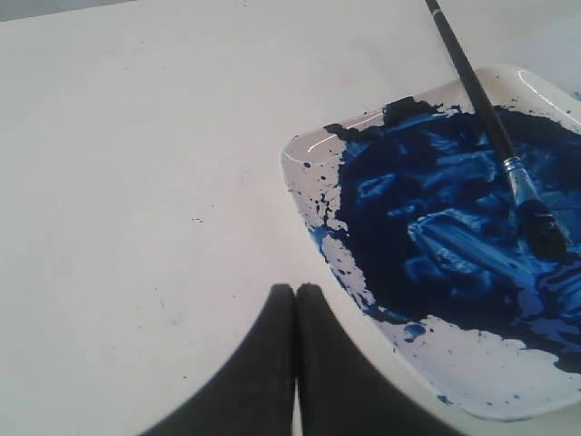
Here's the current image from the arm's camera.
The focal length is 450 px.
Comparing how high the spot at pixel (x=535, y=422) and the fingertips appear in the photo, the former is lower.
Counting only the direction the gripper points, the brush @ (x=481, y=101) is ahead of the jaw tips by 9 inches.
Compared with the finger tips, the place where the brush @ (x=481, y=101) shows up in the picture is higher.
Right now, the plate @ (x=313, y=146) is 8 inches from the gripper tips.
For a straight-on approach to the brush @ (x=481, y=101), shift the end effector 5 inches to the right and 1 inch up.
